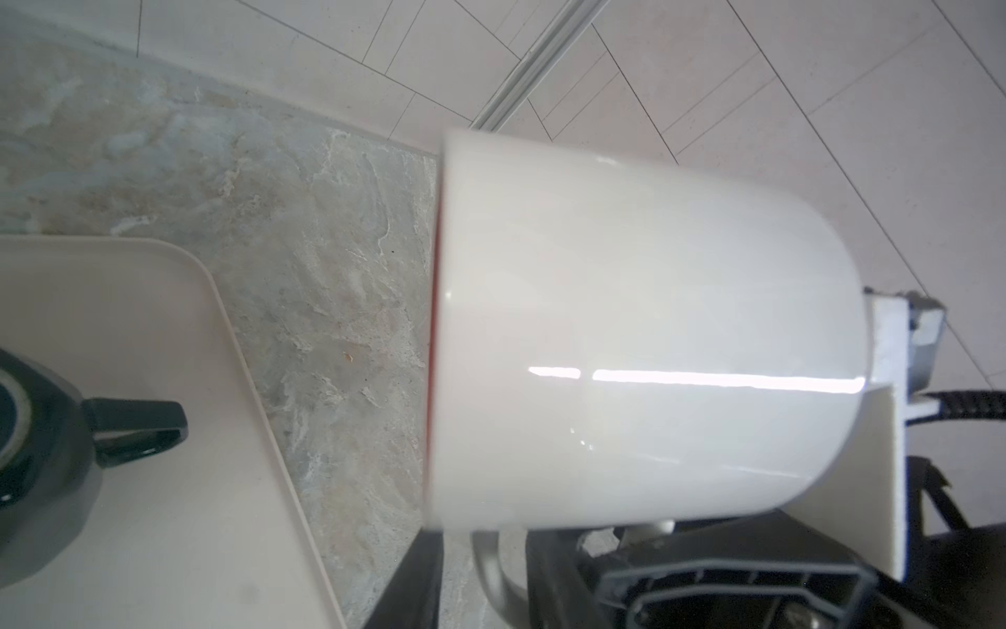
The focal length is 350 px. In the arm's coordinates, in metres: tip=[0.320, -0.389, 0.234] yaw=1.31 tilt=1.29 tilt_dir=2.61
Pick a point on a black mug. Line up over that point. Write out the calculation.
Black mug: at (92, 435)
Going straight down, the gripper lands at: (248, 600)
Offset right in the image ≈ -0.099 m
Offset up in the image ≈ 0.041 m
Image right, in the arm's axes = (cos(yaw), sin(yaw)) = (cos(1.31), sin(1.31)) = (0.258, 0.966)
Image up, in the arm's axes = (-sin(yaw), cos(yaw)) = (-0.966, 0.258)
Move = offset right × image right + offset up × image up = -0.099 × (0.258, 0.966) + 0.041 × (-0.966, 0.258) = (-0.065, -0.085) m
New position = tip + move = (0.320, -0.389) + (-0.065, -0.085) = (0.255, -0.474) m
Distance to move = √((-0.065)² + (-0.085)²) = 0.107 m
Lined up before moving (within 0.02 m)? 0.107 ≥ 0.02, so no
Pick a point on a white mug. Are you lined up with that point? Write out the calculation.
White mug: at (651, 342)
Going straight down, the gripper lands at: (248, 600)
Offset right in the image ≈ -0.015 m (measured in the arm's xy plane; from this camera angle, the point appears right of the landing spot)
Offset up in the image ≈ 0.017 m
Image right, in the arm's axes = (cos(yaw), sin(yaw)) = (cos(1.31), sin(1.31)) = (0.258, 0.966)
Image up, in the arm's axes = (-sin(yaw), cos(yaw)) = (-0.966, 0.258)
Move = offset right × image right + offset up × image up = -0.015 × (0.258, 0.966) + 0.017 × (-0.966, 0.258) = (-0.020, -0.010) m
New position = tip + move = (0.320, -0.389) + (-0.020, -0.010) = (0.300, -0.399) m
Distance to move = √((-0.020)² + (-0.010)²) = 0.022 m
Lined up (within 0.02 m)? 0.022 ≥ 0.02, so no
